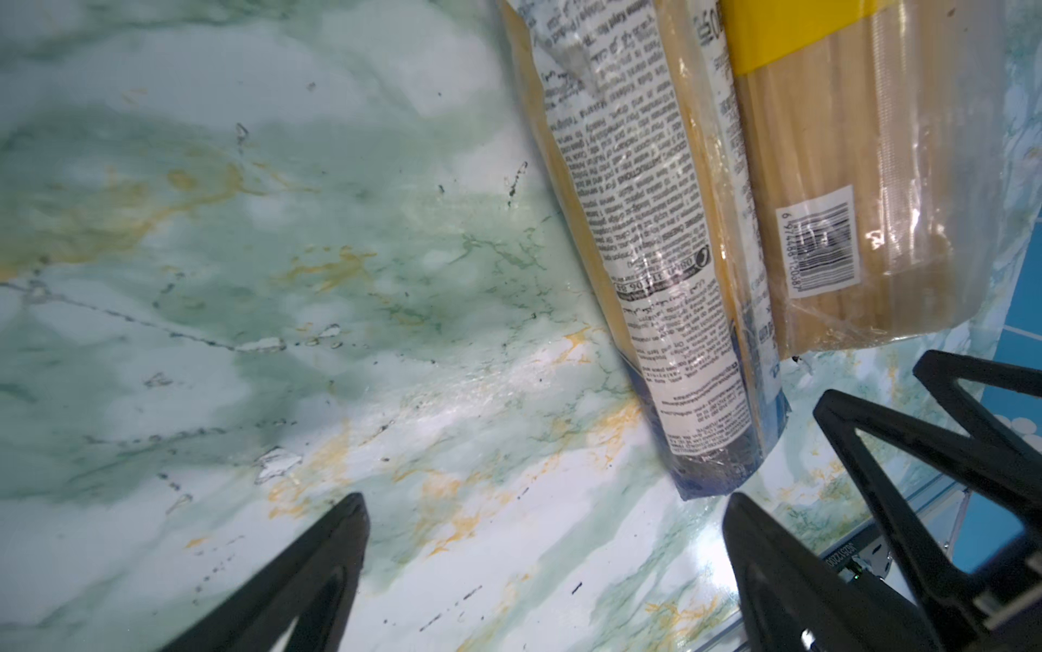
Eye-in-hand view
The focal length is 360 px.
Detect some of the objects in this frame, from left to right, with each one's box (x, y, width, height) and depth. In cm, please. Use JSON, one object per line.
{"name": "clear plastic food package", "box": [501, 0, 287, 498], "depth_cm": 10.0}
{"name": "clear plastic food package", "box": [722, 0, 283, 356], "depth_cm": 11.8}

